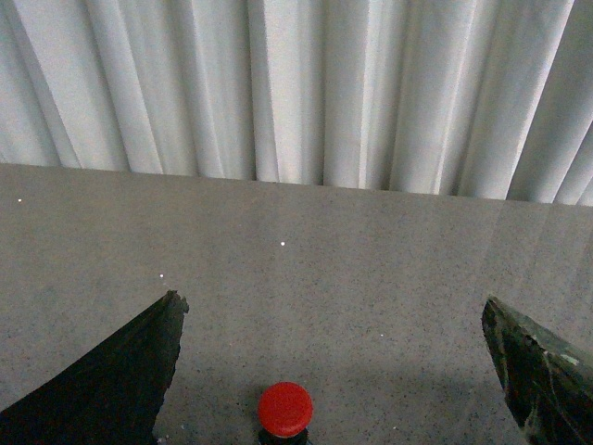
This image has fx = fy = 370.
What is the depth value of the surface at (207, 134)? Approximately 69.3 cm.
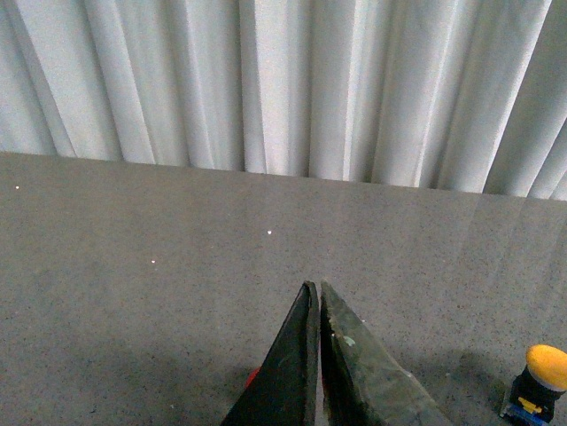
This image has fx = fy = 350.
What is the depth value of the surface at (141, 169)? Approximately 76.4 cm.
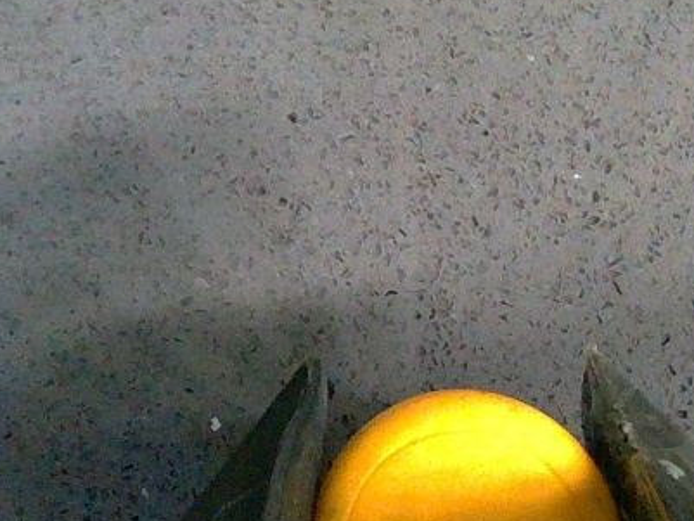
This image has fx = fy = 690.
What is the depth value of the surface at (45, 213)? Approximately 20.0 cm.
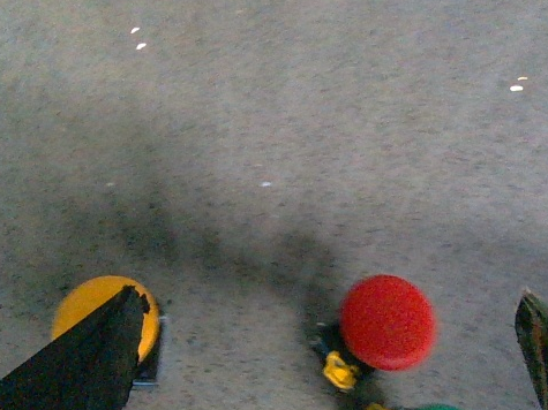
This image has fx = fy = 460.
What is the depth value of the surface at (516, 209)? Approximately 29.4 cm.
